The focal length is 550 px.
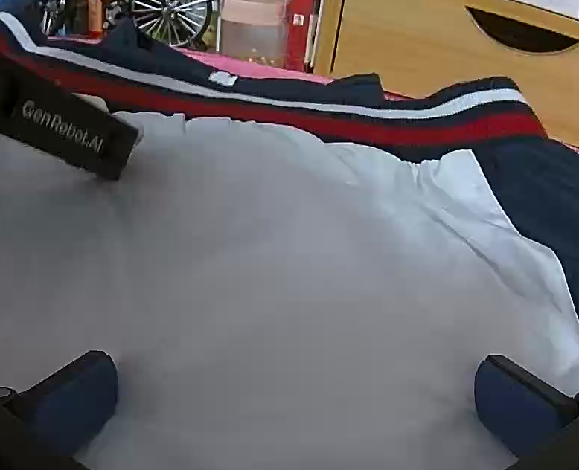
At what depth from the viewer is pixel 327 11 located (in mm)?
331

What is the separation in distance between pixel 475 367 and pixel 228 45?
0.969ft

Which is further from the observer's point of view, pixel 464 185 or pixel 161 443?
pixel 464 185

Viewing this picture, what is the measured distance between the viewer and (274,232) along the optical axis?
0.16m

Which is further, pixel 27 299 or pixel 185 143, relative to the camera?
pixel 185 143

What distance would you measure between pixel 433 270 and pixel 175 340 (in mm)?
73

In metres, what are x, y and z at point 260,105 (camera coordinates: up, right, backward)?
(0.055, -0.013, -0.236)

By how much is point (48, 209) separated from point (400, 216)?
0.356 feet

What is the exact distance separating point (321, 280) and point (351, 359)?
24 mm

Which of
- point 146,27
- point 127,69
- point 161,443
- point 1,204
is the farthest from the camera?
point 146,27

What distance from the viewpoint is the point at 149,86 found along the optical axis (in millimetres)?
250

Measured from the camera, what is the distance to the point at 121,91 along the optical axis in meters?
0.24

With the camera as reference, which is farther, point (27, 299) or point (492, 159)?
point (492, 159)

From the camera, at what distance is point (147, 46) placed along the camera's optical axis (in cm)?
29.7

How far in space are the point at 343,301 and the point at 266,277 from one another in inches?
0.84

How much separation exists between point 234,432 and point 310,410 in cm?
1.9

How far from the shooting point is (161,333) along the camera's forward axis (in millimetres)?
137

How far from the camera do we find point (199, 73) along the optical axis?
0.27 m

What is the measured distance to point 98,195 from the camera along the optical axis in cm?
16.8

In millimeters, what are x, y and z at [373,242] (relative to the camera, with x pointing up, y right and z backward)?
(-2, 24, -158)

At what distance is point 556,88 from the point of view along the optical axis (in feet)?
0.99

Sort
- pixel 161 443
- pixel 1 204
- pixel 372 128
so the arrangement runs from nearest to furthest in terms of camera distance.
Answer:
1. pixel 161 443
2. pixel 1 204
3. pixel 372 128

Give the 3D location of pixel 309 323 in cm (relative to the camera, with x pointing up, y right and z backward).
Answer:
(-2.2, 0.5, -14.1)
